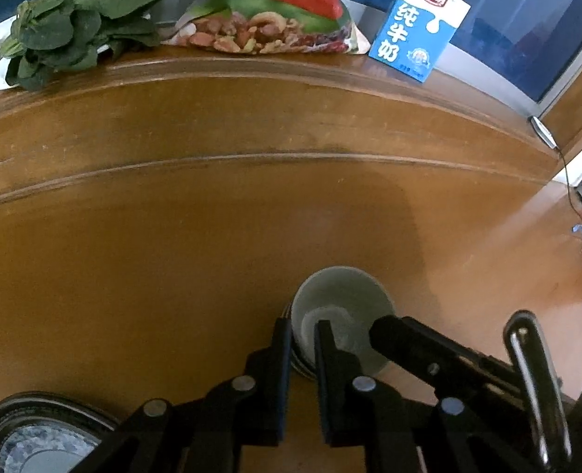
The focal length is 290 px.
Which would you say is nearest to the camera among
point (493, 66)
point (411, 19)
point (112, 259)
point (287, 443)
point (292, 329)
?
point (292, 329)

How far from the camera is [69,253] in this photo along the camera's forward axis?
0.528 feet

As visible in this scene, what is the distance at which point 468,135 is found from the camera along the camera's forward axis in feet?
0.955

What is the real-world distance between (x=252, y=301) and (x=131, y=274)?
0.277 ft

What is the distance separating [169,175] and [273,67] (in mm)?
118

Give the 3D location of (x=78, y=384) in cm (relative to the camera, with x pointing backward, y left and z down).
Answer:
(-12.2, 13.3, 8.8)

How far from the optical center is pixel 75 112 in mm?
145

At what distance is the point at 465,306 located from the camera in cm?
22.7

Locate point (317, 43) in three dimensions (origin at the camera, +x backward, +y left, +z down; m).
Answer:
(-0.179, -0.019, -0.146)

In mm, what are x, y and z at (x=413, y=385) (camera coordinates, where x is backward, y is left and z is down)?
(-176, -90, 109)

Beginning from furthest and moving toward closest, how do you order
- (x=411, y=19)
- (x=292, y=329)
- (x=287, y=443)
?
1. (x=411, y=19)
2. (x=287, y=443)
3. (x=292, y=329)

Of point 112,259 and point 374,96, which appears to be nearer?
point 112,259

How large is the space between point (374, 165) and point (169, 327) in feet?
0.816

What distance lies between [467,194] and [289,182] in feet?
0.812

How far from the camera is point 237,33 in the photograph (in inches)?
5.99

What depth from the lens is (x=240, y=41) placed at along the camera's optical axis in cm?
15.5

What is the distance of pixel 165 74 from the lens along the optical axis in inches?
6.13

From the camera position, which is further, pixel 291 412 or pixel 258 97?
pixel 258 97

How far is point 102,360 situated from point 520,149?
23.05 inches

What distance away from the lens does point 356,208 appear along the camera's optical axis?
0.819 ft

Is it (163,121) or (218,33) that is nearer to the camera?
(218,33)

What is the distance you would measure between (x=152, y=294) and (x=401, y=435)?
16.3 cm

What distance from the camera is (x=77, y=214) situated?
0.578 ft
